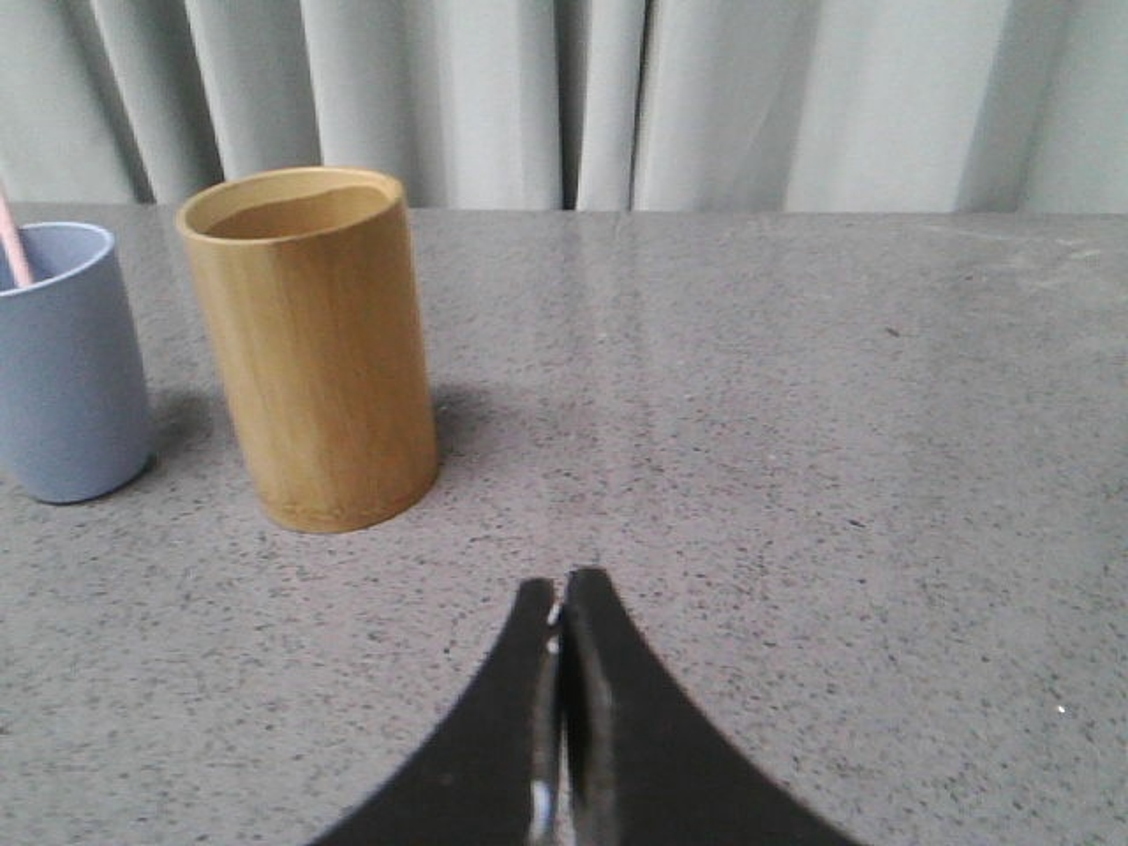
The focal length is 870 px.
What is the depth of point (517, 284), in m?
0.560
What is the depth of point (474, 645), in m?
0.305
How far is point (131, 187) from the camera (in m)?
0.718
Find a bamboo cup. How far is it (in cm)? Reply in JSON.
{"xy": [300, 251], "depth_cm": 29.1}
